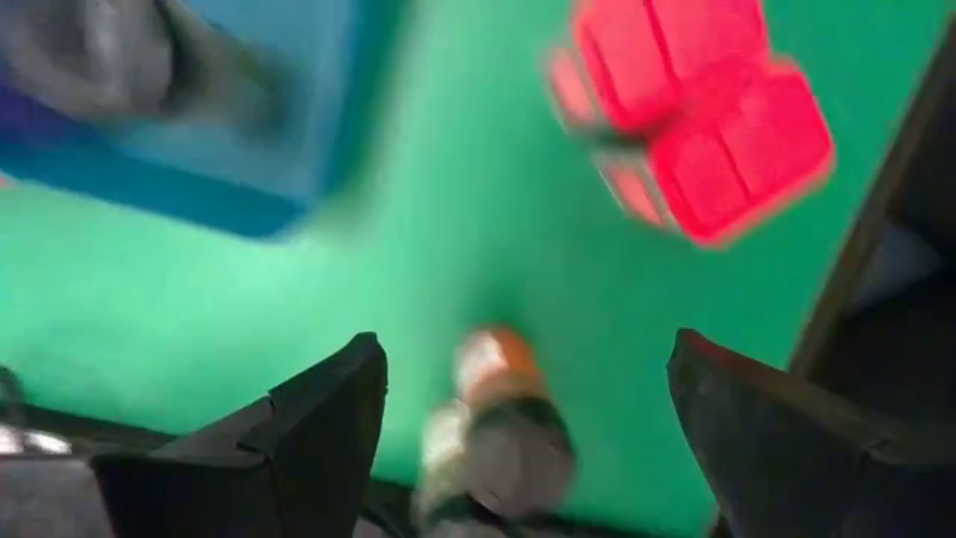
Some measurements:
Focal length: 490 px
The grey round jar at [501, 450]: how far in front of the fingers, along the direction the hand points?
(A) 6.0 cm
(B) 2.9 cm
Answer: A
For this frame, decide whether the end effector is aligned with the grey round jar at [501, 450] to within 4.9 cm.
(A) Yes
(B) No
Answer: B
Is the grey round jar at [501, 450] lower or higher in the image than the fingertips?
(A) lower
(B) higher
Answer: A
